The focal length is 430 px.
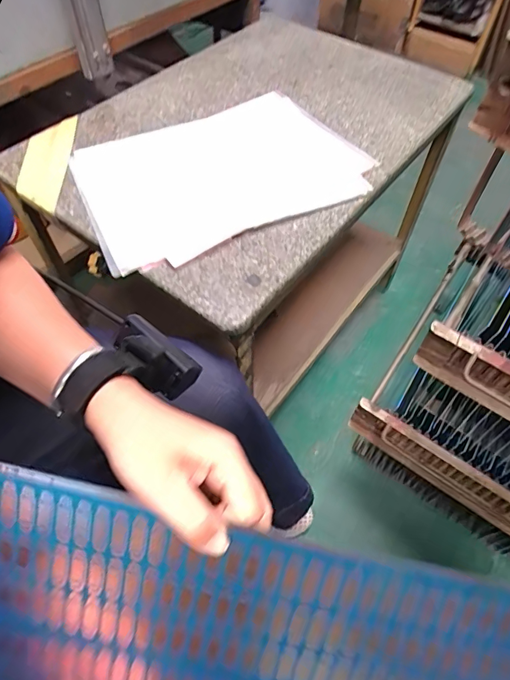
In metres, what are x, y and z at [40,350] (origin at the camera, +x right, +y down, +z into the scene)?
(-0.148, 0.007, 0.300)

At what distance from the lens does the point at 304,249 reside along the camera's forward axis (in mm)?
475

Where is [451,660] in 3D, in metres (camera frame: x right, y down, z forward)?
(0.122, 0.199, 0.278)

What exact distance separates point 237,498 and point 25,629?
0.605ft

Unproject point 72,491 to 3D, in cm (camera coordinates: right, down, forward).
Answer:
(-11.1, 9.2, 26.9)

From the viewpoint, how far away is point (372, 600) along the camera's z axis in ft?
0.878

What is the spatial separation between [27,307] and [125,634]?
0.233 metres

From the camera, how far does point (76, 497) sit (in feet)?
0.880

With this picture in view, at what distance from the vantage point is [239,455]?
0.889ft

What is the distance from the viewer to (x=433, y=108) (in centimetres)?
63.4

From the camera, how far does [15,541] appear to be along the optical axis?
286mm

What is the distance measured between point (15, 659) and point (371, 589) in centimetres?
25.3

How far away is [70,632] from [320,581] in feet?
0.574

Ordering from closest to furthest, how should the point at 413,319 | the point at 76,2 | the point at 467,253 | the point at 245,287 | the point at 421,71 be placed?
the point at 245,287
the point at 76,2
the point at 421,71
the point at 467,253
the point at 413,319

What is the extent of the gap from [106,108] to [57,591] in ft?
1.969

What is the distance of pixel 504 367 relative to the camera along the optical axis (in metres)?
0.464

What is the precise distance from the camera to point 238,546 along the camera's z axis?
0.262 m

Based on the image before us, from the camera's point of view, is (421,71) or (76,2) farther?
(421,71)

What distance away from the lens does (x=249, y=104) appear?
1.960 feet

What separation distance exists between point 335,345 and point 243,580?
78.1cm

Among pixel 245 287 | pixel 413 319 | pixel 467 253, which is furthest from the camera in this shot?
pixel 413 319

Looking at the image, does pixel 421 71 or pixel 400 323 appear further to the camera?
pixel 400 323

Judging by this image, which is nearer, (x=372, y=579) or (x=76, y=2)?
(x=372, y=579)
